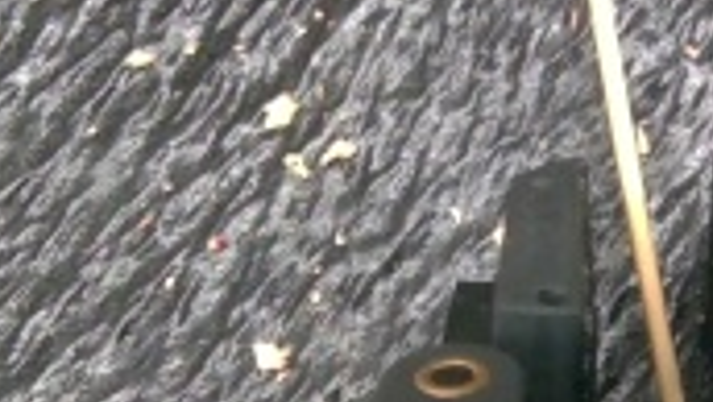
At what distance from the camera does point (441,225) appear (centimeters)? 11.9 cm.
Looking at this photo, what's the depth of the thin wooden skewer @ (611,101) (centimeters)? 11.6 cm.
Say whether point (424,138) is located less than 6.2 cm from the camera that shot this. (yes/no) No.
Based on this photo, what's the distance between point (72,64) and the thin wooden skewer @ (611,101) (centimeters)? 7.2 cm.
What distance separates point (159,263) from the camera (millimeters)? 122 mm.
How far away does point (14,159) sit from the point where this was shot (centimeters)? 12.6 cm.
